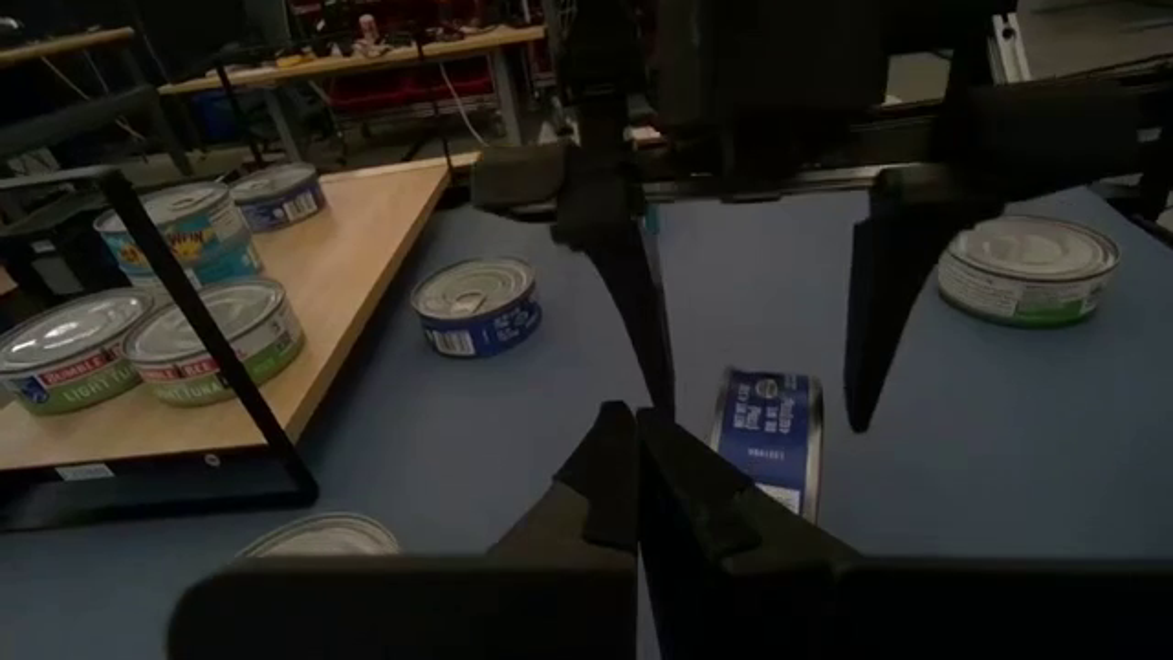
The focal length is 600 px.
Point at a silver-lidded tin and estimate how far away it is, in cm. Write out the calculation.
Location: (473, 301)
Endpoints: (421, 319), (535, 297)
Apparent size = sqrt((535 - 421)**2 + (319 - 297)**2) = 116 px
True size ~ 7.5 cm
Distance = focal length * true size / apparent size = 600 * 7.5 / 116 = 38.8 cm
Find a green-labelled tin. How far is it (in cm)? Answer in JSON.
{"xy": [1023, 268], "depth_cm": 33.0}
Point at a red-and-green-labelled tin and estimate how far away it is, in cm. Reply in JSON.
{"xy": [66, 369], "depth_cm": 31.4}
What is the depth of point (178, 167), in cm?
335.4
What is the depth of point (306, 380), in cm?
32.1
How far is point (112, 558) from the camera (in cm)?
29.4
